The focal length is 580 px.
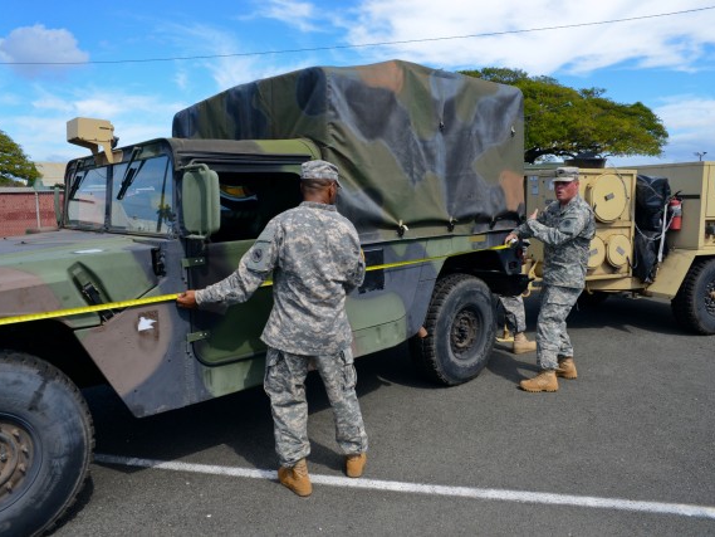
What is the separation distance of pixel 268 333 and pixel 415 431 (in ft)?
4.83

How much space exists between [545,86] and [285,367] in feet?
94.3

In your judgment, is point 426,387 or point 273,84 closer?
point 273,84

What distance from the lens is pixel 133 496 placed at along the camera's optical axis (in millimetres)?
3184

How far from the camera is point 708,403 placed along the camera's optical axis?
4485mm

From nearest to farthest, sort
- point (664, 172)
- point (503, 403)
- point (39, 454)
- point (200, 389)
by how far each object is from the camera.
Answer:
point (39, 454) → point (200, 389) → point (503, 403) → point (664, 172)

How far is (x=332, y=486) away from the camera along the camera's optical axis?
10.7 feet

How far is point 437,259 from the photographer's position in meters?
4.45

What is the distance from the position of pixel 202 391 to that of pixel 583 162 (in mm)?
4819

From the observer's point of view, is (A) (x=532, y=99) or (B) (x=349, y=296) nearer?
(B) (x=349, y=296)

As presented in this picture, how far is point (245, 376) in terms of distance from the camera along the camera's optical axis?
11.0 ft

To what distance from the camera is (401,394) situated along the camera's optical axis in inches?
184

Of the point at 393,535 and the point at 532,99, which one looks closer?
the point at 393,535

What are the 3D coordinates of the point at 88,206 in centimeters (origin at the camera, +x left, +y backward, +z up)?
(181, -393, 42)

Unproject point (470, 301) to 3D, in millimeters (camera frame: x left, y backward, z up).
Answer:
(-929, -4796, -268)

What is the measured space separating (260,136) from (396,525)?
266 centimetres

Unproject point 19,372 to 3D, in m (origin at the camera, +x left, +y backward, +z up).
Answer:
(1.52, -2.62, -0.47)

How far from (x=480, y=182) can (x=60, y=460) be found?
3.51m

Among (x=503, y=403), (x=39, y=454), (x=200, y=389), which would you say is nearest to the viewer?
(x=39, y=454)

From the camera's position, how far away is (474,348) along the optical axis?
4945 millimetres

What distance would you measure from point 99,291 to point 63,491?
0.95 meters

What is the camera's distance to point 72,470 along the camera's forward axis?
108 inches

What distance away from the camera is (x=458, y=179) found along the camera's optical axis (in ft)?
15.0
